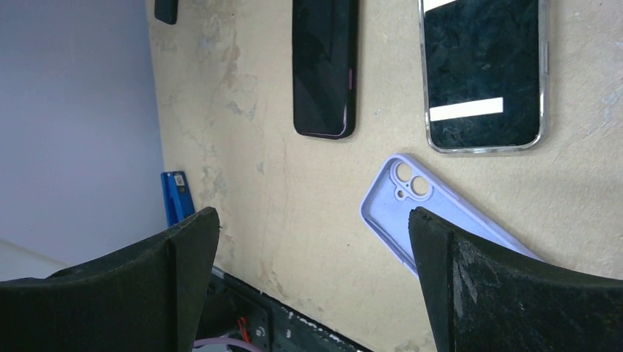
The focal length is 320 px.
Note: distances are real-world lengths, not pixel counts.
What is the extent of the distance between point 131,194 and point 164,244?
63.3 centimetres

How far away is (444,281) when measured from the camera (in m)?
0.11

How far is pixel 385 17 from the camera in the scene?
0.26 m

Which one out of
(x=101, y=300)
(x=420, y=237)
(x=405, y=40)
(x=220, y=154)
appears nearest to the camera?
(x=101, y=300)

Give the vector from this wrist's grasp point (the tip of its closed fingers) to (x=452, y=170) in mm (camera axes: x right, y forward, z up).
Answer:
(103, 89, 23)

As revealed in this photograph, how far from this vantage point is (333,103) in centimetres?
29.5

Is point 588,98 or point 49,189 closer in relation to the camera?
point 588,98

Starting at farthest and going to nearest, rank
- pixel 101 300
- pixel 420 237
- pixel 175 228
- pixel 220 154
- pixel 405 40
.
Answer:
pixel 220 154, pixel 405 40, pixel 420 237, pixel 175 228, pixel 101 300

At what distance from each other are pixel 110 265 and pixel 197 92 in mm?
469

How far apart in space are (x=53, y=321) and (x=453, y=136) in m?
0.23

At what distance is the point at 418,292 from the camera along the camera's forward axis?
0.902ft

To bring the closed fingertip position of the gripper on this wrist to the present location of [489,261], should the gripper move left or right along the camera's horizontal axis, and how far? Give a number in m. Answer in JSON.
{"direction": "right", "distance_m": 0.047}

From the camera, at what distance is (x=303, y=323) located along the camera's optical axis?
39.2cm

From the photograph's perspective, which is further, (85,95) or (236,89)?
(85,95)

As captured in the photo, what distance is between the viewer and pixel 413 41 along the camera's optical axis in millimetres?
244

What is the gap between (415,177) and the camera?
0.853 feet

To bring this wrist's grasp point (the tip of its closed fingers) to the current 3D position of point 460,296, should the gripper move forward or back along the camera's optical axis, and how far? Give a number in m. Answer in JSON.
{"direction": "back", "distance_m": 0.053}

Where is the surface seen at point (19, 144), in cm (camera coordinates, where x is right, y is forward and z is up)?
(-48.7, 51.5, 6.1)

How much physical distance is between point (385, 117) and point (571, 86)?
0.13 metres

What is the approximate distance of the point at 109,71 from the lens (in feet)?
1.94

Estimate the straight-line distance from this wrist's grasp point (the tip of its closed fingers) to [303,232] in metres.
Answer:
0.23

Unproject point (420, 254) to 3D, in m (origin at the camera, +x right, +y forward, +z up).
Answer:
(0.043, 0.133, -0.030)

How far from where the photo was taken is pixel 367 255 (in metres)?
0.31

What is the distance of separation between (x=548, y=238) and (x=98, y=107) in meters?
0.69

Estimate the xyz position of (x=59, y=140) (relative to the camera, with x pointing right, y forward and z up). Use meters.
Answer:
(-0.450, 0.549, 0.071)

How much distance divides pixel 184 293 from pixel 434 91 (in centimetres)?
20.5

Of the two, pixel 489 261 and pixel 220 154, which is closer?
pixel 489 261
